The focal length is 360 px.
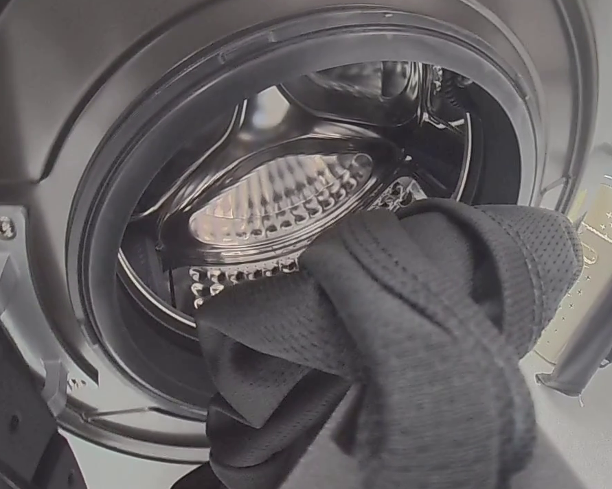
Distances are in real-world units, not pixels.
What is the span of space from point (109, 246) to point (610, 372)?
0.97m

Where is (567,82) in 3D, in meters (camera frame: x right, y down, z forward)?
(0.179, -0.107, 0.185)

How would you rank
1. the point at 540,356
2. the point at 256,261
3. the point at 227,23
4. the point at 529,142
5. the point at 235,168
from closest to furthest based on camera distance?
the point at 227,23 → the point at 529,142 → the point at 235,168 → the point at 256,261 → the point at 540,356

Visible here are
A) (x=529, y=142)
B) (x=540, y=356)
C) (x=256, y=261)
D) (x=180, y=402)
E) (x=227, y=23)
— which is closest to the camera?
(x=227, y=23)

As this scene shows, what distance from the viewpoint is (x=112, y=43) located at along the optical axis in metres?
0.11

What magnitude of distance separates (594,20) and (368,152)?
0.41 m

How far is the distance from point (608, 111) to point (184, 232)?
0.53m

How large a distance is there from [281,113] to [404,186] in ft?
0.78

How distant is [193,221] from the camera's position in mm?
515

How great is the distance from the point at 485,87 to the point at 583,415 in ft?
2.51

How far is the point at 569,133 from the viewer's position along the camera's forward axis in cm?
22.4

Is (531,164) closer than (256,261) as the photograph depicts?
Yes

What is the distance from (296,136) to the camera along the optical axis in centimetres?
47.1

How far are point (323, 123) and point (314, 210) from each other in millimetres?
150

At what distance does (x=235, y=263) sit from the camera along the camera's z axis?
0.57 metres

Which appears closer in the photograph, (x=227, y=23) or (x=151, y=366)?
(x=227, y=23)

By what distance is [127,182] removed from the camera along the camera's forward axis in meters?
0.14

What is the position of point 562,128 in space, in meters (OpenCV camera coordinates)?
(0.197, -0.082, 0.218)

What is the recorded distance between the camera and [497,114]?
0.656 ft

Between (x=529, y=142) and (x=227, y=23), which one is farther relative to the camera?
(x=529, y=142)

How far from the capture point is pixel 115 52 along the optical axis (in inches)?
4.41

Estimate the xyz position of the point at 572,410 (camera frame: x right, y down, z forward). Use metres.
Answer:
(0.499, 0.385, 0.600)

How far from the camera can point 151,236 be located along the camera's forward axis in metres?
0.48
